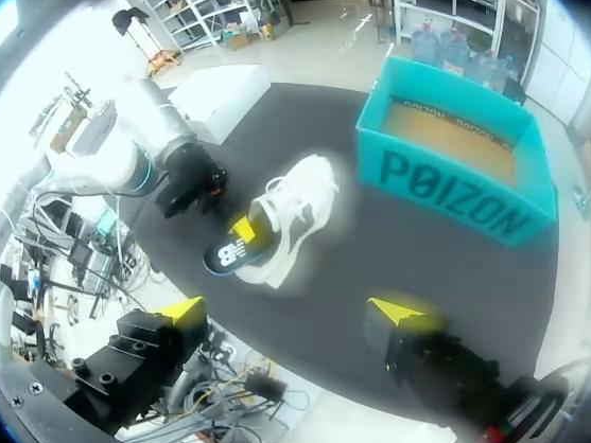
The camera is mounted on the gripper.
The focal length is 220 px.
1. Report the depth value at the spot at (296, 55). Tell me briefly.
Around 2.12 m.
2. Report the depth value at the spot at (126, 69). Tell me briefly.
Around 2.66 m.
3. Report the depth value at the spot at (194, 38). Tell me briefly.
Around 3.27 m.
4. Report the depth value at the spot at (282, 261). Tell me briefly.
Around 0.39 m.
